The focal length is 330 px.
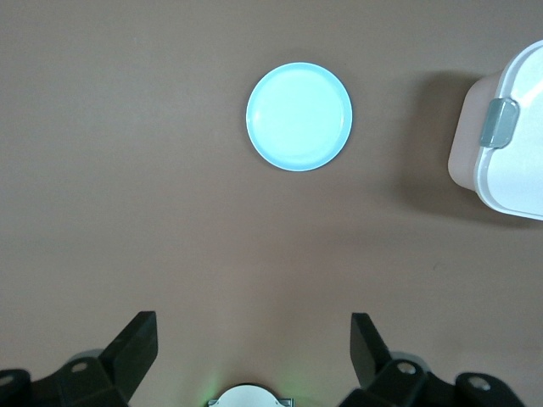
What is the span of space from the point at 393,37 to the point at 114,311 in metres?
0.748

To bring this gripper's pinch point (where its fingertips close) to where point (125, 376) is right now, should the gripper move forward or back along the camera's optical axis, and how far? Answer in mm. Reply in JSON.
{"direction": "back", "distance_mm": 45}

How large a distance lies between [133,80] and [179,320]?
0.474 m

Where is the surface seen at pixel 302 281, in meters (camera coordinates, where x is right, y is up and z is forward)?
(0.056, -0.150, 0.658)

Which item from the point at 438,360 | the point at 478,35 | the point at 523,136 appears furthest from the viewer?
the point at 438,360

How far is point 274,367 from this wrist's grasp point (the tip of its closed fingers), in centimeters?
60.2

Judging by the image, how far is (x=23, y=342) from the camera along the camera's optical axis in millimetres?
690

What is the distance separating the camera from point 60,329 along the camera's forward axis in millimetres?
684

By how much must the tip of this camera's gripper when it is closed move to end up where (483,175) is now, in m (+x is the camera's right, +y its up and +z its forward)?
(0.305, 0.106, 0.296)

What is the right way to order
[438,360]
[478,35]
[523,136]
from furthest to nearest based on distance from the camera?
[438,360] → [478,35] → [523,136]

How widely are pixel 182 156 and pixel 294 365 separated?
0.488 m

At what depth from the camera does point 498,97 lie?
440 mm

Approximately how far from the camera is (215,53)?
22.58 inches

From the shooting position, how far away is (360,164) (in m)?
0.610

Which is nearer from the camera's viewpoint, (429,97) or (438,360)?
(429,97)

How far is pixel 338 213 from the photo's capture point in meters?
0.629

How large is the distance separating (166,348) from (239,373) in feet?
0.539

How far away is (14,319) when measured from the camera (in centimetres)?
68.0

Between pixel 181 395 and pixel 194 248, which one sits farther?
pixel 181 395

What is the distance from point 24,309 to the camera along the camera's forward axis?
675mm

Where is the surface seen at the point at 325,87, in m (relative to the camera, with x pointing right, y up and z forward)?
(0.090, 0.210, 0.576)

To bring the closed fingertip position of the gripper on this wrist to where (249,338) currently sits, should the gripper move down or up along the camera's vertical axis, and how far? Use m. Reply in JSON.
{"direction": "down", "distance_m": 0.212}

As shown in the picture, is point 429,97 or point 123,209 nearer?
point 429,97

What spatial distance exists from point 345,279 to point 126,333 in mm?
573

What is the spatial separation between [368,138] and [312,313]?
1.188 ft

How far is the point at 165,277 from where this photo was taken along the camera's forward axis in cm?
65.9

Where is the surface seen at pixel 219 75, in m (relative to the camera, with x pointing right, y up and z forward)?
(-0.097, 0.234, 0.581)
